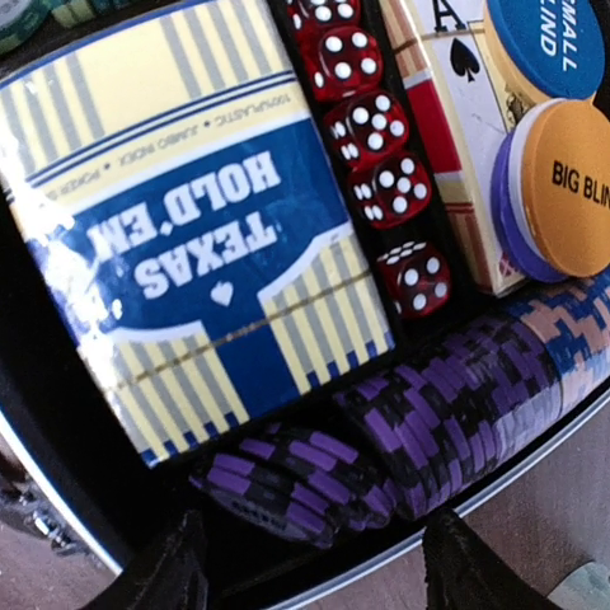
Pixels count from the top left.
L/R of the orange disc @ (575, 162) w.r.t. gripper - Right.
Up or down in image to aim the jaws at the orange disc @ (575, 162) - Up.
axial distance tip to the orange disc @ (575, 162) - 0.038 meters.
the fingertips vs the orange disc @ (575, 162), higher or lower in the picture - Lower.
